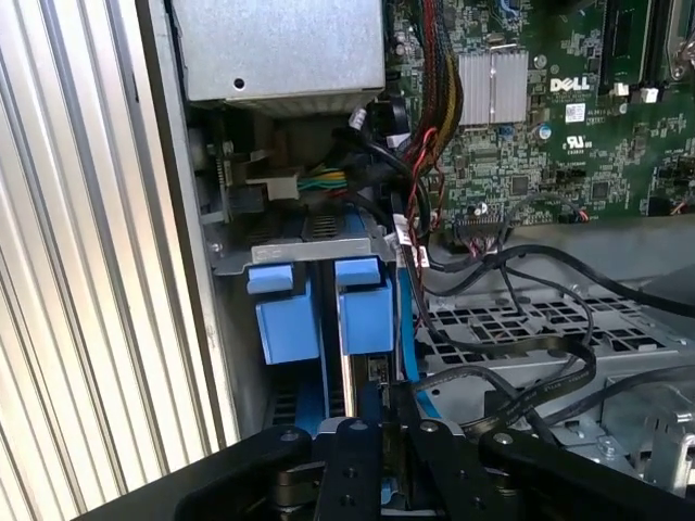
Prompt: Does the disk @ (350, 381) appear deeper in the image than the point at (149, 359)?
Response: No

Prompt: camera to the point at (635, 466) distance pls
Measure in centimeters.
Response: ~22.5 centimeters

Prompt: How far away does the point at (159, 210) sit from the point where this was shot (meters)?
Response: ~0.301 meters

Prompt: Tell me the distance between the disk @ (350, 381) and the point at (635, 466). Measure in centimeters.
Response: ~16.7 centimeters

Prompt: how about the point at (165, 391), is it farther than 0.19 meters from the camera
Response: Yes

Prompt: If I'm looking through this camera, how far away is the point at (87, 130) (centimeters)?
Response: ~28.3 centimeters

